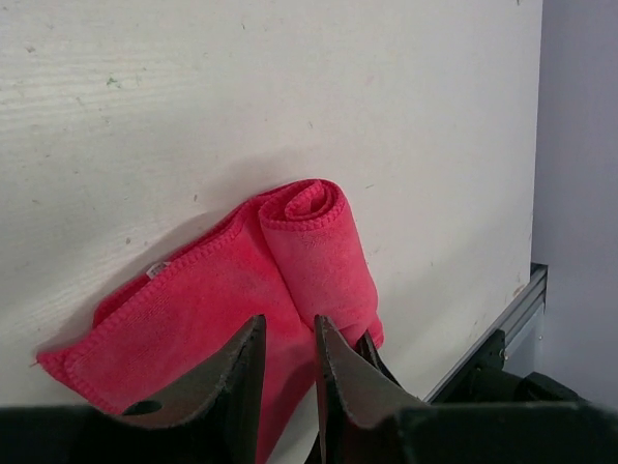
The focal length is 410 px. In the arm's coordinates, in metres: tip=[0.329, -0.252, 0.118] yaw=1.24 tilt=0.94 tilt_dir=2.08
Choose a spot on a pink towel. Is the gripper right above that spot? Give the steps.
Pink towel: pixel (282, 259)
Where the gripper would land: (185, 274)
Gap right in the image ≈ 0.055 m
Gap up in the image ≈ 0.002 m
Image right, in the arm's axes = (cos(yaw), sin(yaw)) = (cos(1.24), sin(1.24)) = (0.325, 0.946)
Image up, in the arm's axes = (-sin(yaw), cos(yaw)) = (-0.946, 0.325)
Move = gap right × image right + gap up × image up = 0.055 × (0.325, 0.946) + 0.002 × (-0.946, 0.325) = (0.016, 0.053) m
New position = tip + move = (0.329, -0.252) + (0.016, 0.053) = (0.345, -0.199) m
Distance to move = √(0.016² + 0.053²) = 0.055 m
Lined up (within 0.02 m)? 0.055 ≥ 0.02, so no
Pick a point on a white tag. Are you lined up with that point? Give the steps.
White tag: pixel (157, 266)
Where the gripper would land: (185, 274)
Gap right in the image ≈ -0.011 m
Gap up in the image ≈ 0.005 m
Image right, in the arm's axes = (cos(yaw), sin(yaw)) = (cos(1.24), sin(1.24)) = (0.325, 0.946)
Image up, in the arm's axes = (-sin(yaw), cos(yaw)) = (-0.946, 0.325)
Move = gap right × image right + gap up × image up = -0.011 × (0.325, 0.946) + 0.005 × (-0.946, 0.325) = (-0.008, -0.009) m
New position = tip + move = (0.329, -0.252) + (-0.008, -0.009) = (0.321, -0.261) m
Distance to move = √((-0.008)² + (-0.009)²) = 0.012 m
Lined up (within 0.02 m)? 0.012 < 0.02, so yes
